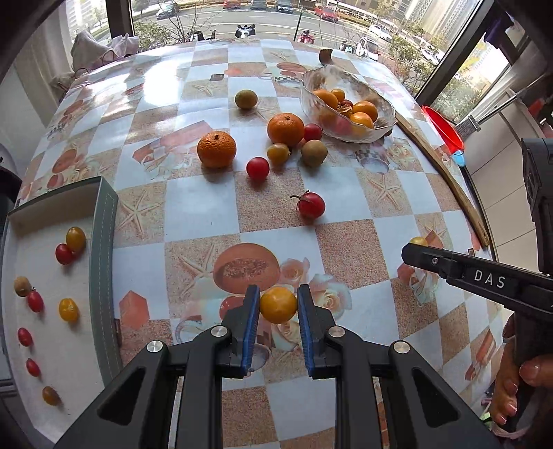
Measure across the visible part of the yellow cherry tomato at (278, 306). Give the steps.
Real size ≈ 2.1 cm
Endpoints: (278, 286), (278, 324)
Apparent size = 324 - 286 = 38 px
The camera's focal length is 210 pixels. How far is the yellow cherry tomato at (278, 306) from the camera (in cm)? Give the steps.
Depth = focal length × real size / apparent size = 210 × 2.1 / 38 = 11.6 cm
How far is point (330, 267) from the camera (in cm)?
17.8
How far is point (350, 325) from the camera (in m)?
0.164
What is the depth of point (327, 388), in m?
0.142
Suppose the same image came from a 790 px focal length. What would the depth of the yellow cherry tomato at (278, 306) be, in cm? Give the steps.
Depth = focal length × real size / apparent size = 790 × 2.1 / 38 = 43.7 cm
